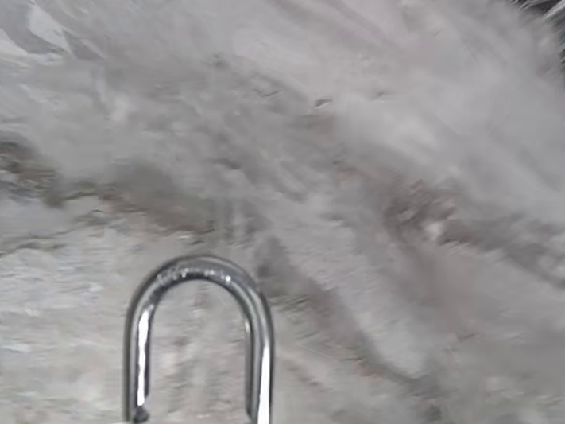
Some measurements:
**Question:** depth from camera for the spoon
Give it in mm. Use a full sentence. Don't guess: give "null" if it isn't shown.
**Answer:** null

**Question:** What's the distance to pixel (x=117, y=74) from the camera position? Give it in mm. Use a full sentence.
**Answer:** Pixel (x=117, y=74) appears at a camera distance of 366mm.

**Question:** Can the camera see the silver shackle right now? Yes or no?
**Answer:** yes

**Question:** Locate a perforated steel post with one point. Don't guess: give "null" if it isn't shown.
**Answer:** null

